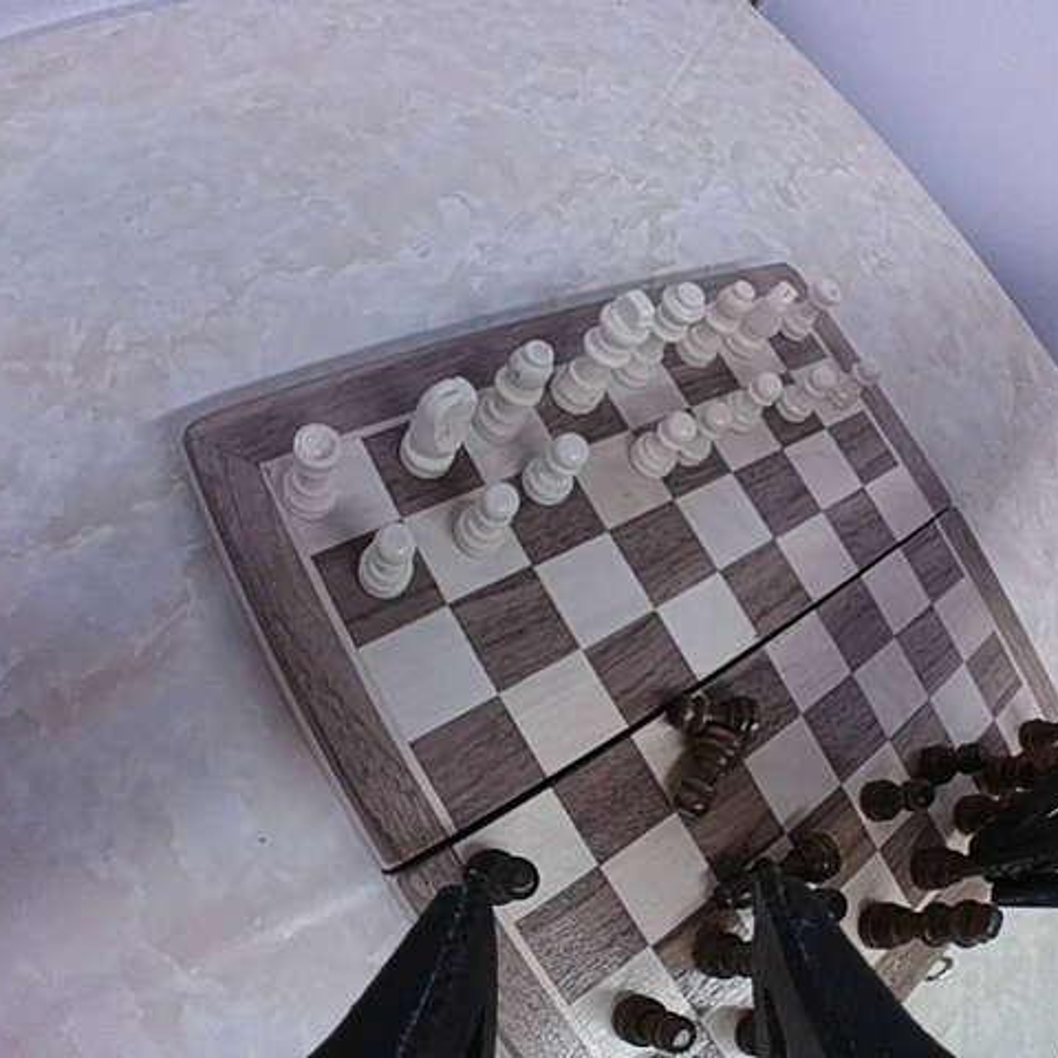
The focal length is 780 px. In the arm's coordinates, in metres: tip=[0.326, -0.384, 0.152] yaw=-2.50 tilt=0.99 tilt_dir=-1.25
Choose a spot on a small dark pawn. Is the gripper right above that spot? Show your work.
Small dark pawn: pixel (510, 876)
Where the gripper would land: (419, 897)
Gap right in the image ≈ 0.013 m
Gap up in the image ≈ 0.007 m
Image right, in the arm's axes = (cos(yaw), sin(yaw)) = (cos(-2.50), sin(-2.50)) = (-0.801, -0.598)
Image up, in the arm's axes = (-sin(yaw), cos(yaw)) = (0.598, -0.801)
Move = gap right × image right + gap up × image up = 0.013 × (-0.801, -0.598) + 0.007 × (0.598, -0.801) = (-0.006, -0.013) m
Target = tip + move = (0.326, -0.384) + (-0.006, -0.013) = (0.320, -0.397) m
Length of the move = √((-0.006)² + (-0.013)²) = 0.014 m
Lined up (within 0.02 m)? 0.014 < 0.02, so yes
